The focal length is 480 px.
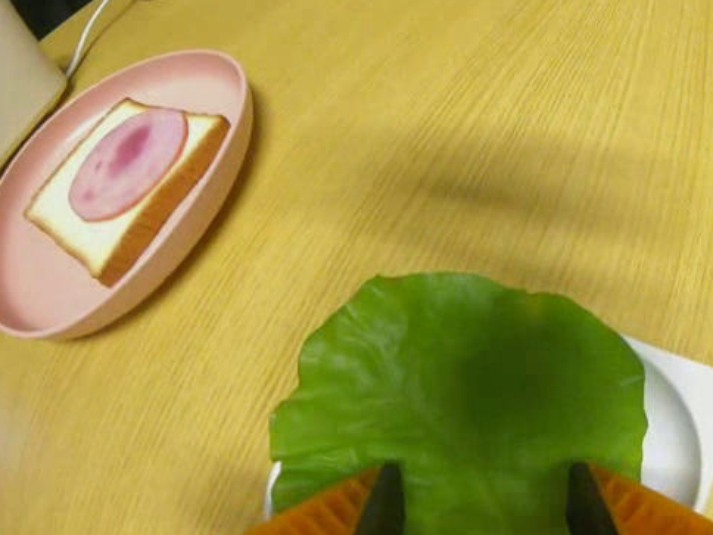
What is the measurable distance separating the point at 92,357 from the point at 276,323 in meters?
0.113

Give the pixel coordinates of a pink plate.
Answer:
(44, 291)

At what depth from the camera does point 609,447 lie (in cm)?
13.0

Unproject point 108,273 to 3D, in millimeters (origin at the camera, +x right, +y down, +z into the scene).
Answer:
(-123, 2, 214)

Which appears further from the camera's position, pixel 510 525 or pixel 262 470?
pixel 262 470

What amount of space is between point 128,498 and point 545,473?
0.603ft

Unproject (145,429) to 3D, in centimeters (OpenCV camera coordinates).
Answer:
(-10.3, 8.1, 19.7)

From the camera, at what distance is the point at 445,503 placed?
136mm

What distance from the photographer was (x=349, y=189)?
9.04 inches

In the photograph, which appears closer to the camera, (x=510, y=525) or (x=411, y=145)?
(x=510, y=525)

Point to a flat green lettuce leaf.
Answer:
[464, 401]

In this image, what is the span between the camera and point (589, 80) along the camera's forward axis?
0.757 ft

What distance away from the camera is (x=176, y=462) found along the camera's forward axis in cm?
18.5

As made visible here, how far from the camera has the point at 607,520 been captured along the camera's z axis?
0.095 m

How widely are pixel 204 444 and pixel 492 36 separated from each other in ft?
1.003

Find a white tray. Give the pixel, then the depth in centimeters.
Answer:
[693, 423], 12.7 centimeters

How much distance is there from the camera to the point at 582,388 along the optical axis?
5.52 inches

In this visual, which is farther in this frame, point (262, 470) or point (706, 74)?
point (706, 74)

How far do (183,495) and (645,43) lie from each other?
0.384 metres

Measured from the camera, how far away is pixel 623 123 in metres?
0.210
